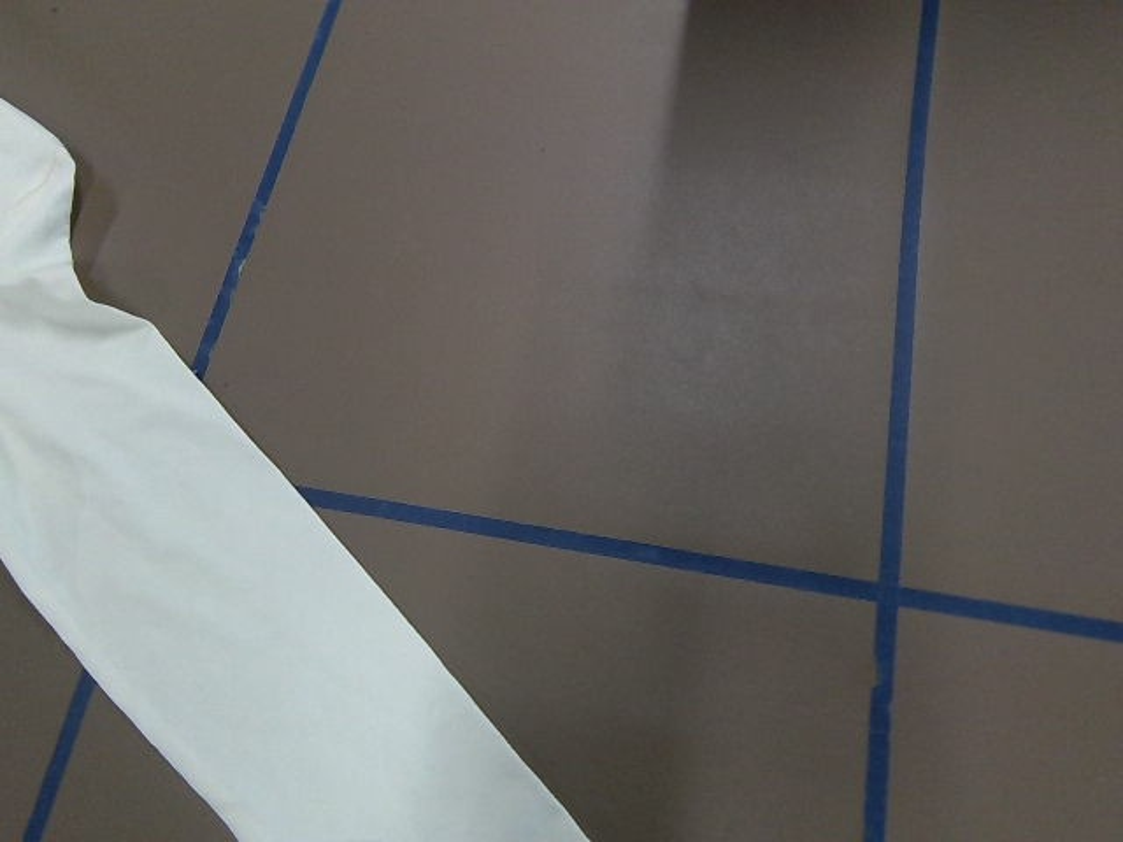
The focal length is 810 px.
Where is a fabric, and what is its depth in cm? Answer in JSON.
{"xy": [223, 618], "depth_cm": 43.4}
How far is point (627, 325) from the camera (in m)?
0.467
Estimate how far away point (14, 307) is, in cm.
51.4
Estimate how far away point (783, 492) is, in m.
0.428
